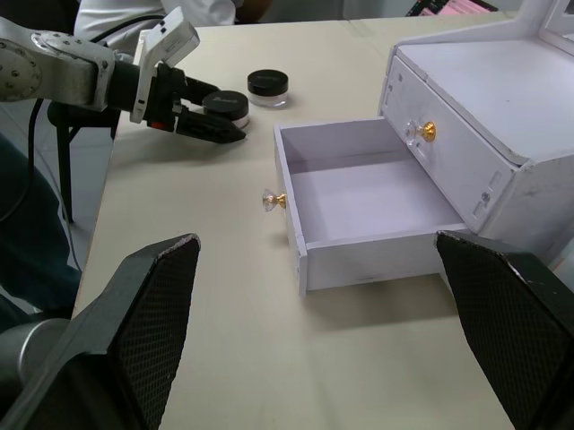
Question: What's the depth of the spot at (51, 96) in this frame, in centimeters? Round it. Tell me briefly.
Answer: The z-distance from the camera to the spot at (51, 96) is 31 centimeters.

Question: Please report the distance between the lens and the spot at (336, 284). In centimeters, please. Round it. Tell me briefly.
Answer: The distance between the lens and the spot at (336, 284) is 25 centimeters.

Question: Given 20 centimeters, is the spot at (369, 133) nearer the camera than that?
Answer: No

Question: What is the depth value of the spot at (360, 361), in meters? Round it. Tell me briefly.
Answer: In camera coordinates, the spot at (360, 361) has a depth of 0.22 meters.

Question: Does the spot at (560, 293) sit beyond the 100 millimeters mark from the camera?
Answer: No

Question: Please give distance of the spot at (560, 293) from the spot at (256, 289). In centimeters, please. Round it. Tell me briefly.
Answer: From the spot at (560, 293) to the spot at (256, 289) it is 21 centimeters.

